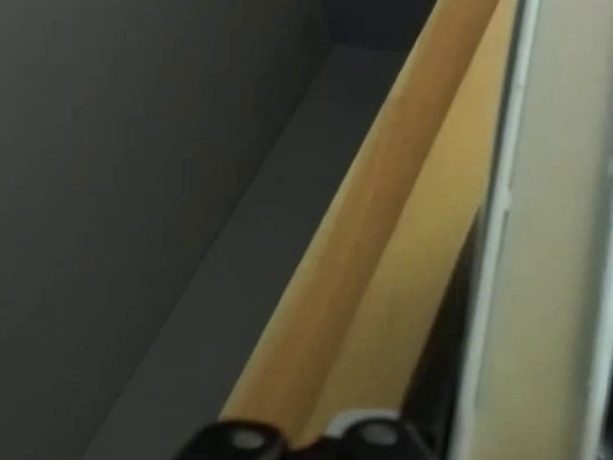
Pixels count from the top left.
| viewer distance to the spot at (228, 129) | 611 millimetres |
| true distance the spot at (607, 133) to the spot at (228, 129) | 480 millimetres |
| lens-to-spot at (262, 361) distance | 276 millimetres |
